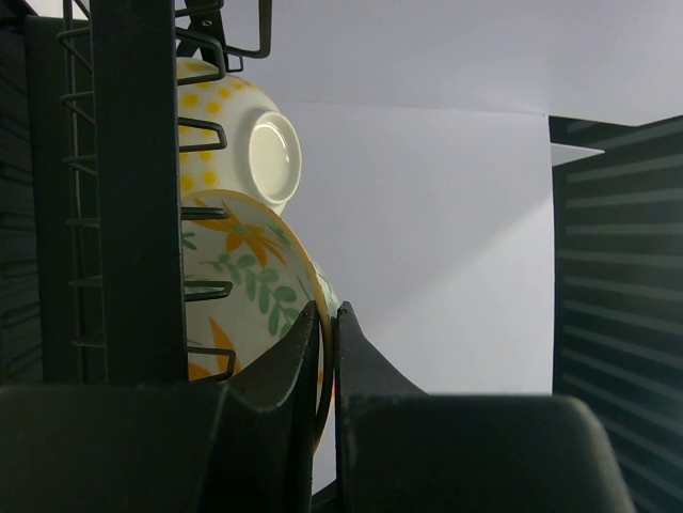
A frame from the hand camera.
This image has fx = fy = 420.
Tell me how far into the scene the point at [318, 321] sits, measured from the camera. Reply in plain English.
The depth is 127 millimeters.

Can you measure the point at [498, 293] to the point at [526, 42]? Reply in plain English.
approx 608 millimeters

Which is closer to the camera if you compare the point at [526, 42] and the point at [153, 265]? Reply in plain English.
The point at [153, 265] is the nearer one.

